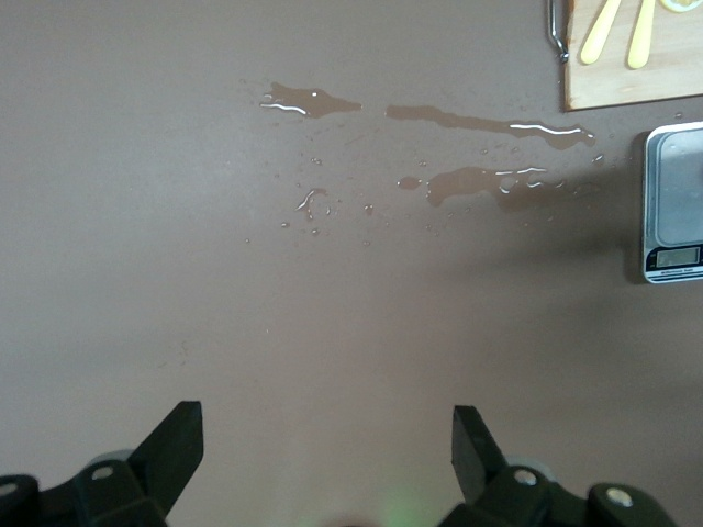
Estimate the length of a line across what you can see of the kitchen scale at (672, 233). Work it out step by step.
Real size ~ 20.2 cm
Edge pixels: (672, 125), (672, 281)
Size in pixels = 281 - 125 = 156 px
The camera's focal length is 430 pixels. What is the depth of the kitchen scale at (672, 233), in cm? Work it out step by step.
Distance from the camera = focal length * real size / size in pixels = 430 * 20.2 / 156 = 55.7 cm
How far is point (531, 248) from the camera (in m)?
0.584
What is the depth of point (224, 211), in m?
0.584
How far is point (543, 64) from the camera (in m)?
0.533
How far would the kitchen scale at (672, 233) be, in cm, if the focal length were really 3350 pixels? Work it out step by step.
Distance from the camera = focal length * real size / size in pixels = 3350 * 20.2 / 156 = 433.8 cm
